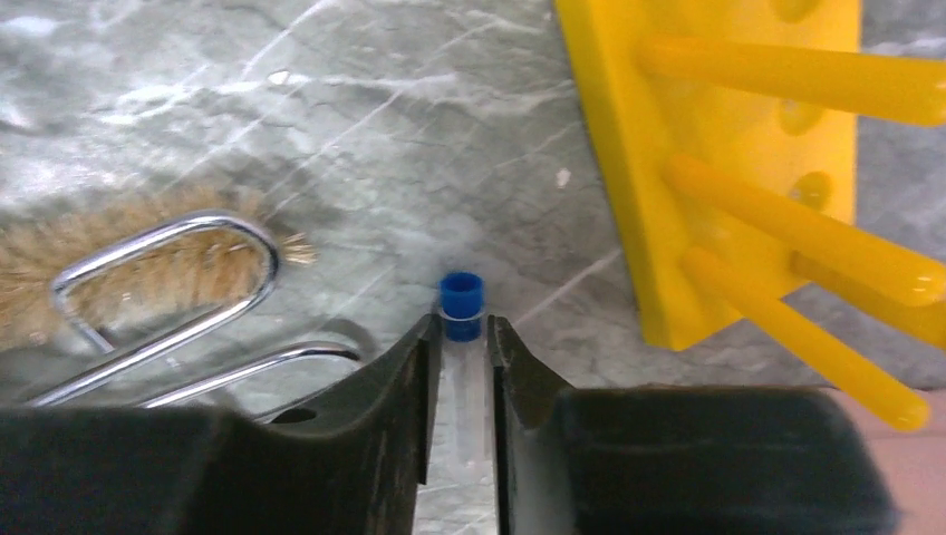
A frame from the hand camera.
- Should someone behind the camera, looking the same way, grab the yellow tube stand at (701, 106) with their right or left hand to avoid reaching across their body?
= right
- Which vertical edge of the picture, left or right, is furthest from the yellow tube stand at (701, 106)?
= left
